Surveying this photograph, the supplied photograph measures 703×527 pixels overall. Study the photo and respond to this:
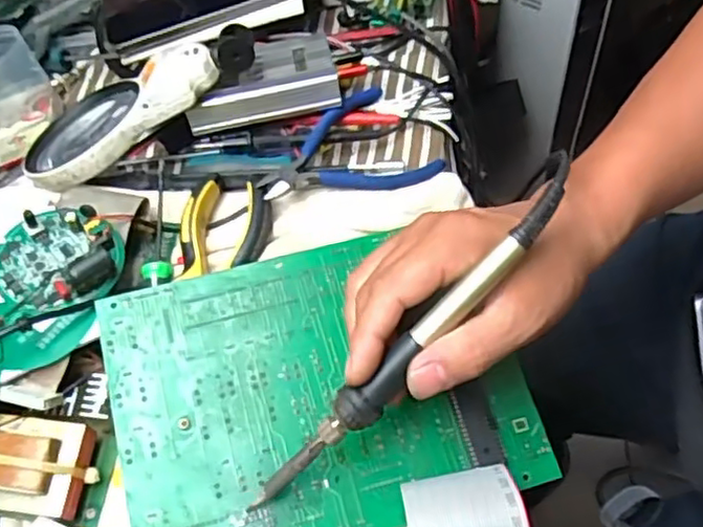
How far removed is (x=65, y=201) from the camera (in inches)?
16.59

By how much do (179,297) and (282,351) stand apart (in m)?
0.066

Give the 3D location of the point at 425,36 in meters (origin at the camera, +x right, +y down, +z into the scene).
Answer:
(0.057, -0.176, 0.524)

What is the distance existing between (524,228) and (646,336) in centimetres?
24.1

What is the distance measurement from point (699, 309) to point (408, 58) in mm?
275

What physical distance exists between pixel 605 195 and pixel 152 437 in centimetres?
26.5

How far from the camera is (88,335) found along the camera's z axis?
0.376 metres

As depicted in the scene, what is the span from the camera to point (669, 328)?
1.597 feet

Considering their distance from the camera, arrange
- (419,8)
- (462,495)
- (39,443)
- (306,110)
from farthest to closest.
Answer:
1. (419,8)
2. (306,110)
3. (39,443)
4. (462,495)

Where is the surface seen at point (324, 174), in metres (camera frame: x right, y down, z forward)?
(-0.018, -0.057, 0.433)

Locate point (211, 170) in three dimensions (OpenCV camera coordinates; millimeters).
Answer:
(-94, -63, 454)

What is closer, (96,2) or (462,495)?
(462,495)

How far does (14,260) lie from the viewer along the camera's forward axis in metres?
0.390

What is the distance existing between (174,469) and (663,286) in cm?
36.6

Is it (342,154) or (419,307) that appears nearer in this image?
(419,307)

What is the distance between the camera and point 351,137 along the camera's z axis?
0.467 metres

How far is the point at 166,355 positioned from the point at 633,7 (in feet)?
4.219

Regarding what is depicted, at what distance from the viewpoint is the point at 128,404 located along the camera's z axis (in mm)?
356

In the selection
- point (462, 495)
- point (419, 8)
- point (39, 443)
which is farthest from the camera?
point (419, 8)

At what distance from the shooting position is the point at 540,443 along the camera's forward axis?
0.362 metres

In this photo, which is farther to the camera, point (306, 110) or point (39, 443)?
point (306, 110)

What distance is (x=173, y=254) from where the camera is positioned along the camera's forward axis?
0.437m

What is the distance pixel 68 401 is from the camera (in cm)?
37.5
